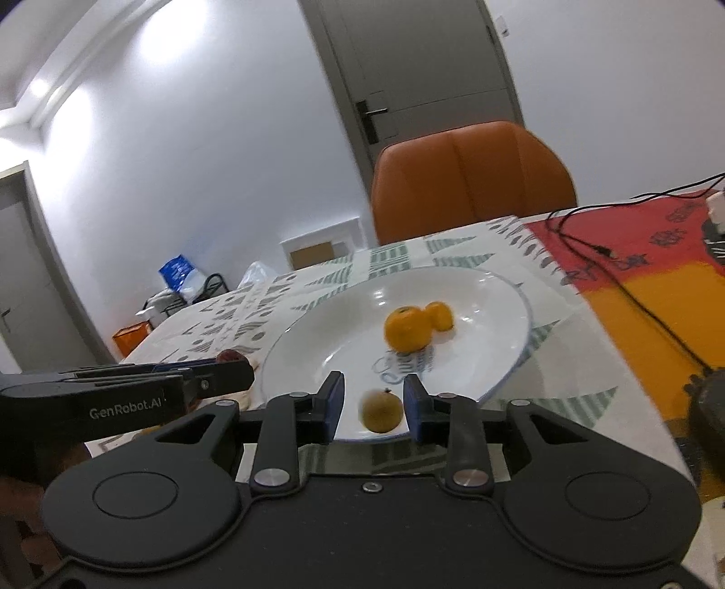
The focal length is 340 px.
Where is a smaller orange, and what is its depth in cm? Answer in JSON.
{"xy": [439, 311], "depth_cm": 27.2}
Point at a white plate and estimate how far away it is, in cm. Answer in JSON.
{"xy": [466, 360], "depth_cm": 23.6}
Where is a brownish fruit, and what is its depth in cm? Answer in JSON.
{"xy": [381, 410], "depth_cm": 12.6}
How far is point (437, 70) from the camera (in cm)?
134.3
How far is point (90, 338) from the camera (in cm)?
201.9
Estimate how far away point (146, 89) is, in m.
1.402
